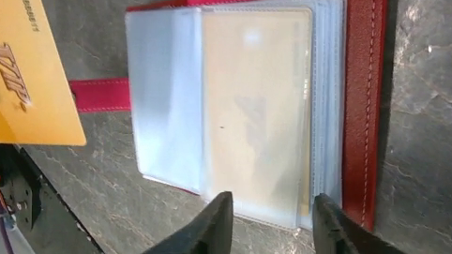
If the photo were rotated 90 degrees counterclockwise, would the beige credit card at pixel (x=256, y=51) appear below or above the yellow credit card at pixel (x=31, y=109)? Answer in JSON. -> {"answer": "above"}
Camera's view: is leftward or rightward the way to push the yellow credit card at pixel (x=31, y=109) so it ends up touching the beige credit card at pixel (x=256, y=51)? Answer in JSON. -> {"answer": "rightward"}
